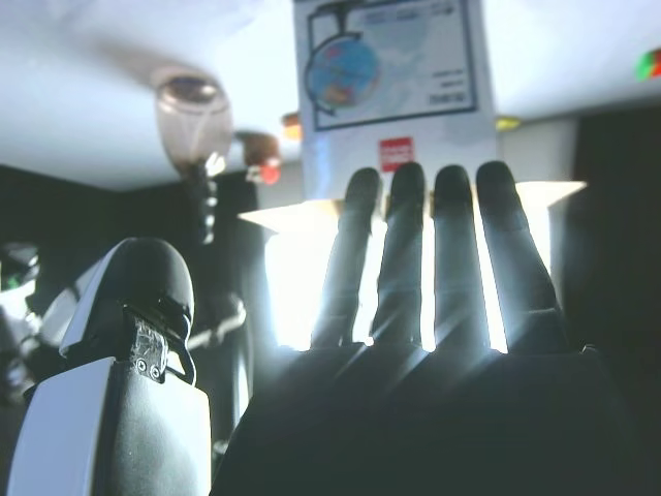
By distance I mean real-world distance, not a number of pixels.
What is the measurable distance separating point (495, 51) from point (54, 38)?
447 mm

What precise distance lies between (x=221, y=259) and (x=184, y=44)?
569 millimetres

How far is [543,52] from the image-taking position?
373 millimetres

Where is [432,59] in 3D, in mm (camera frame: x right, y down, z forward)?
(63, -150, 250)

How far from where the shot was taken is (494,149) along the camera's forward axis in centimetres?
24.0

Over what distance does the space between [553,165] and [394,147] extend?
512 millimetres

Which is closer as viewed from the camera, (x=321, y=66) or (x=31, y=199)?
(x=321, y=66)

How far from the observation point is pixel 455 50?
9.73 inches

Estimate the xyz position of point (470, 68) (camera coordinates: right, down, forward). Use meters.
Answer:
(0.091, -0.140, 0.245)

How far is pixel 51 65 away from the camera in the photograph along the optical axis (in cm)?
31.3

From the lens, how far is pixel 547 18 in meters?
0.313

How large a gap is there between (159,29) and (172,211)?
0.616 m

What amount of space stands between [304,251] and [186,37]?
0.513 meters

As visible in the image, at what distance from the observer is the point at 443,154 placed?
245 millimetres

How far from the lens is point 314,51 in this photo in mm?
264

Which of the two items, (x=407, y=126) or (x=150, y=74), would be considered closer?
(x=407, y=126)

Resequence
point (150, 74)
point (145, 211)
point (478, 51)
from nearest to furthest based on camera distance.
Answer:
point (478, 51) → point (150, 74) → point (145, 211)

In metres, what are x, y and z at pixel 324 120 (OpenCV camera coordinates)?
(-0.021, -0.105, 0.260)

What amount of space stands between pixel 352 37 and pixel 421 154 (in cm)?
11.3

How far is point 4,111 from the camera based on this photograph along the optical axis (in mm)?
383

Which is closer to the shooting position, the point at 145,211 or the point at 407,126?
the point at 407,126

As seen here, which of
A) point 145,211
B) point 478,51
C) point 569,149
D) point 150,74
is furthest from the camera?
point 145,211

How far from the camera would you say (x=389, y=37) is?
0.255 meters
